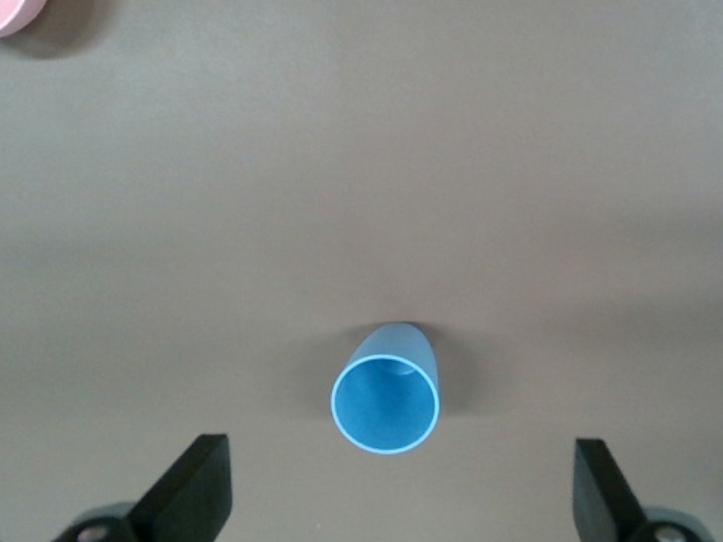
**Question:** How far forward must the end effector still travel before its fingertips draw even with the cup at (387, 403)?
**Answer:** Approx. 310 millimetres.

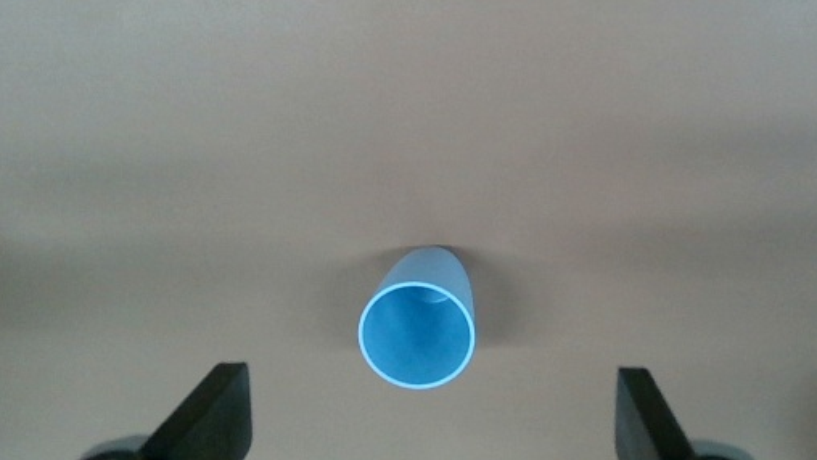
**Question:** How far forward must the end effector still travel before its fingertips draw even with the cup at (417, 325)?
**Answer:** Approx. 314 millimetres.

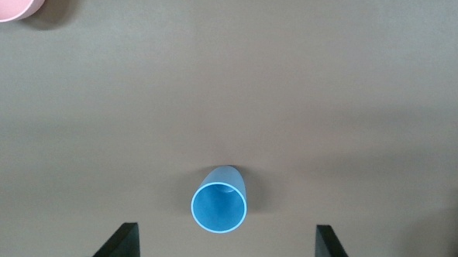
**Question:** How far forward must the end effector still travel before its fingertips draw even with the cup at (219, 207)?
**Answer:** Approx. 310 millimetres.

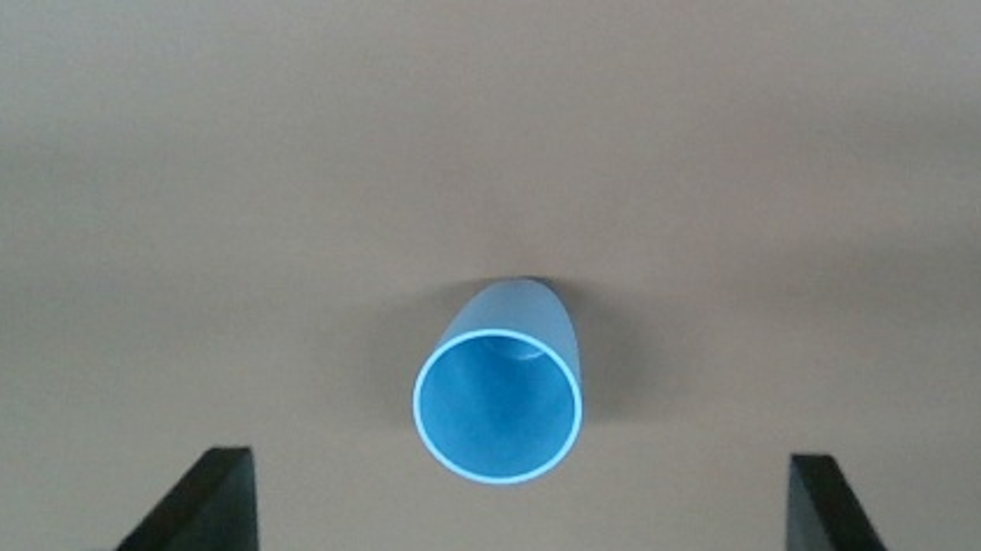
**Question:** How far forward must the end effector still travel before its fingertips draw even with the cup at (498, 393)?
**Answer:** Approx. 314 millimetres.

